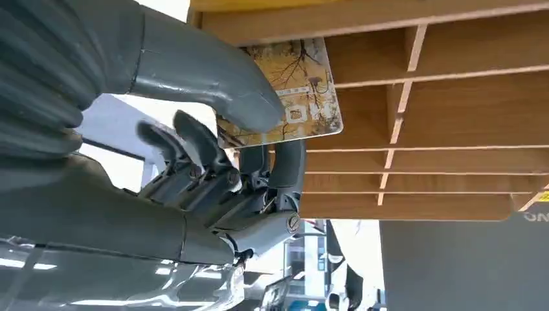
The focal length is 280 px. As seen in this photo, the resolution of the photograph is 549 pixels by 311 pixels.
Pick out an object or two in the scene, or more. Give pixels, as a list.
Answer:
- small white code square (291, 116)

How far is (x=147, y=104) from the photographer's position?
1.214 feet

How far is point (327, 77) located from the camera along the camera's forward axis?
127 millimetres

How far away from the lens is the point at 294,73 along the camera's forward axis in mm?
130
